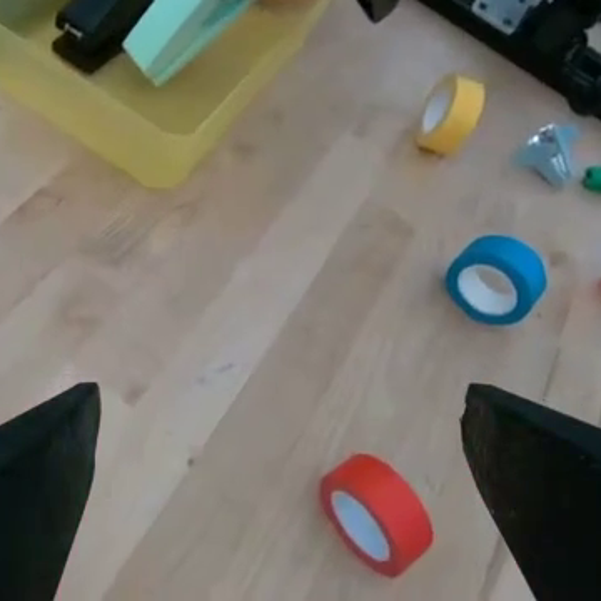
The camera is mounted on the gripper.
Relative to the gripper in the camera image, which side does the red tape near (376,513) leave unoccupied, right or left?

Left

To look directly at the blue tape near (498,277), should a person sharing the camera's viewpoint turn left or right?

Right

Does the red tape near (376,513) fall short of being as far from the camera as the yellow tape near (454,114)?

Yes

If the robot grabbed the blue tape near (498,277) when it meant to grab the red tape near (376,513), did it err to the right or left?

Right

